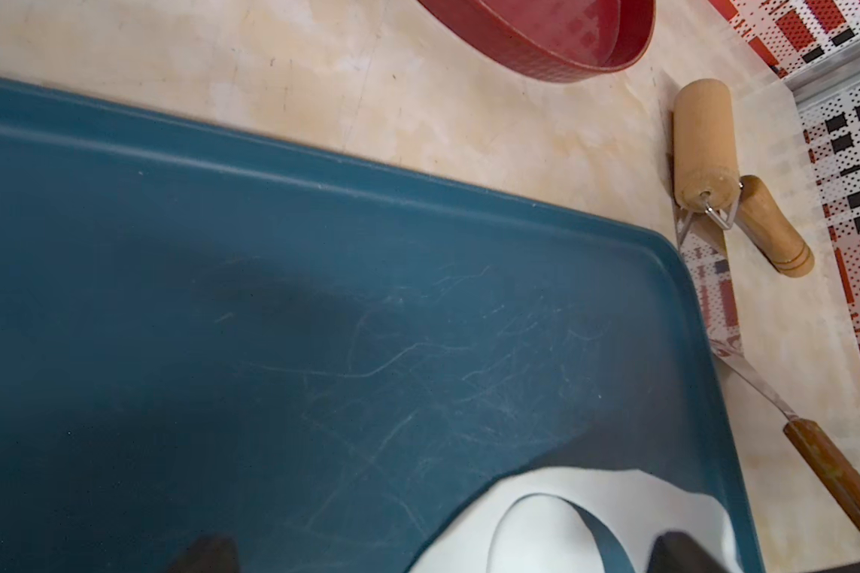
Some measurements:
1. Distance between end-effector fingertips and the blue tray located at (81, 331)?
10.3 cm
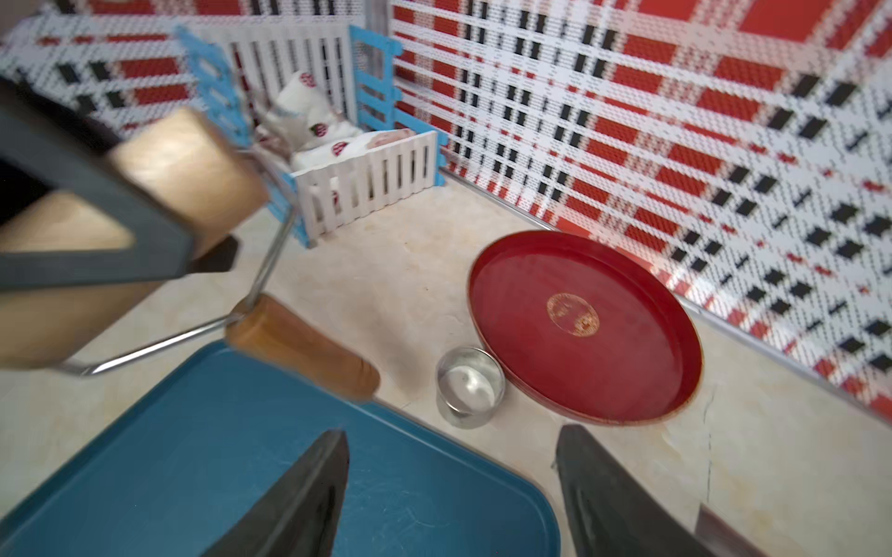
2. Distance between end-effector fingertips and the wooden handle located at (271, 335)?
10.0 cm
